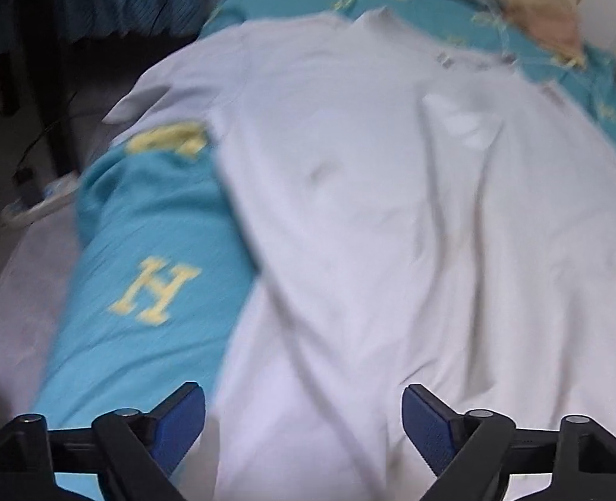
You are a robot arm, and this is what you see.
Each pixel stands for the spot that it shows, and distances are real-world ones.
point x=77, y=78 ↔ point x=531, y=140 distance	111.3 cm
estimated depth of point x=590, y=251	36.4 cm
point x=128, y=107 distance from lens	43.9 cm
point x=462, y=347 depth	26.1 cm
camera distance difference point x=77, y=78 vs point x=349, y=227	74.5 cm
